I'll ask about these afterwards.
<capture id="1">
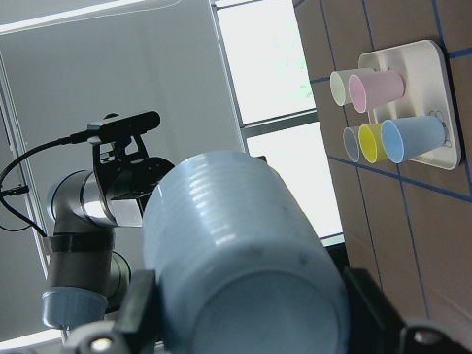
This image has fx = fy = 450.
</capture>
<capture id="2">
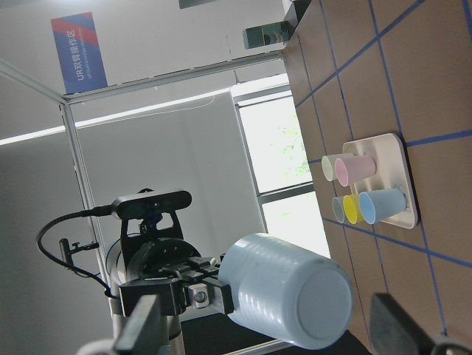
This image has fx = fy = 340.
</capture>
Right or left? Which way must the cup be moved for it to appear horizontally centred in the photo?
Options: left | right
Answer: left
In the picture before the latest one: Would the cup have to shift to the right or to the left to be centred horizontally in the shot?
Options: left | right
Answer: left
